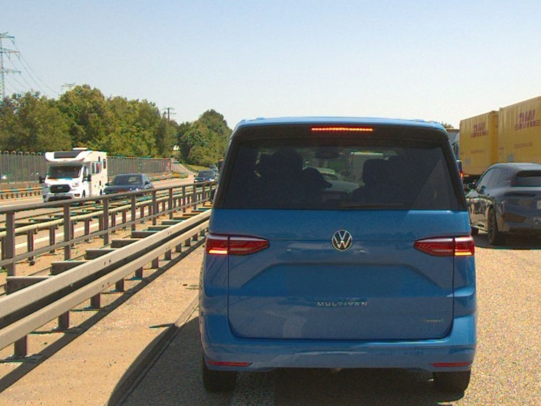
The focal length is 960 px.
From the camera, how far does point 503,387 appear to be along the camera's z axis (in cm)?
696

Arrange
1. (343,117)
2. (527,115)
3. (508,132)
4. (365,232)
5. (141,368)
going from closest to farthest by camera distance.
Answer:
(365,232) → (343,117) → (141,368) → (527,115) → (508,132)

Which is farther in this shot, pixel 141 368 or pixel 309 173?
pixel 141 368

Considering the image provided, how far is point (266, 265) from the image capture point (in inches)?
240

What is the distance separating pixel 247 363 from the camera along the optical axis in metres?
6.04

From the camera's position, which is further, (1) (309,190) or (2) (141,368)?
(2) (141,368)

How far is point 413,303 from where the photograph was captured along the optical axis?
6.05 m

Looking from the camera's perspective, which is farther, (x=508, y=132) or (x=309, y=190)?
(x=508, y=132)

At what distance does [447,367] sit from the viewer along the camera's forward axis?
5.95 meters

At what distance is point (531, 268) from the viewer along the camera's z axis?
15249mm

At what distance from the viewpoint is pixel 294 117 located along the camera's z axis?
675 centimetres

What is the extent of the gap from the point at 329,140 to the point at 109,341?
10.5ft

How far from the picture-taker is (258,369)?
6.11 meters

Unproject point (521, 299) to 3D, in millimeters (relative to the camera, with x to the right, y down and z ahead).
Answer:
(3061, 1117, 11565)

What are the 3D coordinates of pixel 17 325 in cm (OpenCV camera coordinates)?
(-157, 73, 609)

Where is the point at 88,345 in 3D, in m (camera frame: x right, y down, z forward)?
(-1.51, 1.13, 8.15)

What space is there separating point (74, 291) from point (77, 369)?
0.75 meters

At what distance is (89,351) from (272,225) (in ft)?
8.37

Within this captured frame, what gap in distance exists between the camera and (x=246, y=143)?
610 cm

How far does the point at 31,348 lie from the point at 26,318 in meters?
1.42

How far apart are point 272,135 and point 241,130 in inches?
9.8

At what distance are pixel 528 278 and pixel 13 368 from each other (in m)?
8.65

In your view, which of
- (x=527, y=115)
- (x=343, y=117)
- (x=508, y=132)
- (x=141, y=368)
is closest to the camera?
(x=343, y=117)
